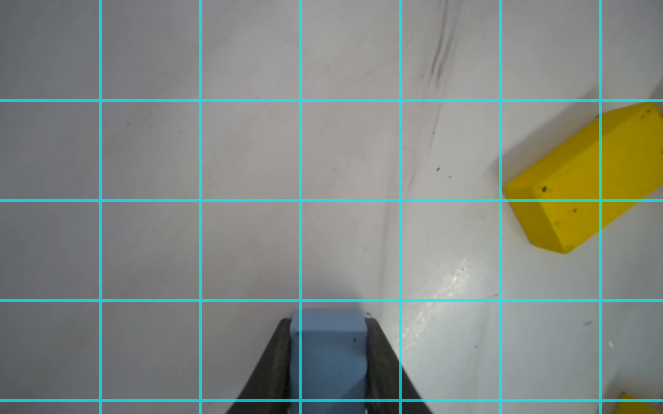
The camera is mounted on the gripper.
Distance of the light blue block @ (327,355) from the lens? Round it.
8 centimeters
